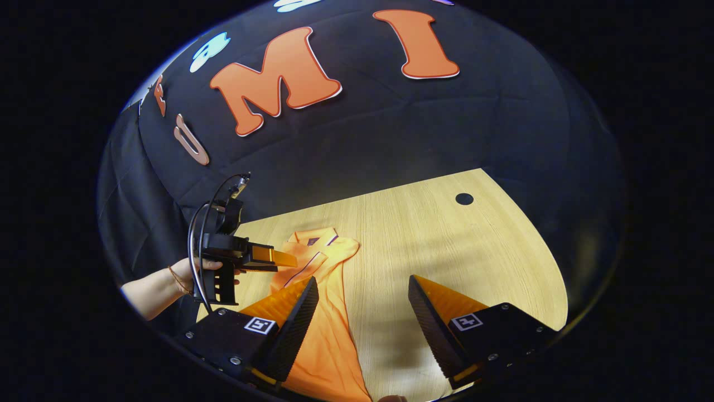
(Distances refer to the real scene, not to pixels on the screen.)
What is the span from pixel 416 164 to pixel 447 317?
1.667ft

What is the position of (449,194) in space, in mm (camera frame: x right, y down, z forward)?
(269, -37, 474)

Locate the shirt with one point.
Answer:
[318,312]

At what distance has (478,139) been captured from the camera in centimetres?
41.7

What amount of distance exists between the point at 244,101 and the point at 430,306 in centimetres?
60.5

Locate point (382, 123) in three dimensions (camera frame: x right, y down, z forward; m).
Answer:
(0.064, -0.241, 0.417)

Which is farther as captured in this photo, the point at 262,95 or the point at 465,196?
the point at 465,196

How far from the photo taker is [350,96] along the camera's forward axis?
360mm

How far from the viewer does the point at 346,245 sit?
0.438 meters

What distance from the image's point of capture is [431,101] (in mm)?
353

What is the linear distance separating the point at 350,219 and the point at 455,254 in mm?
323

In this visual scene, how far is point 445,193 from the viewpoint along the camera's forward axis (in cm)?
48.6

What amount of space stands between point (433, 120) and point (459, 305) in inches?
18.60

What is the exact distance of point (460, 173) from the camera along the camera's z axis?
0.523m

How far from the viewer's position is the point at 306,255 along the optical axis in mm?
461

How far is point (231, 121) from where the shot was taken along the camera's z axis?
39.2 centimetres

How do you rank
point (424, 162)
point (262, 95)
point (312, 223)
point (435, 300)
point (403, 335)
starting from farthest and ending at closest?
point (312, 223), point (424, 162), point (262, 95), point (403, 335), point (435, 300)

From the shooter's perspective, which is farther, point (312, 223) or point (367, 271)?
point (312, 223)
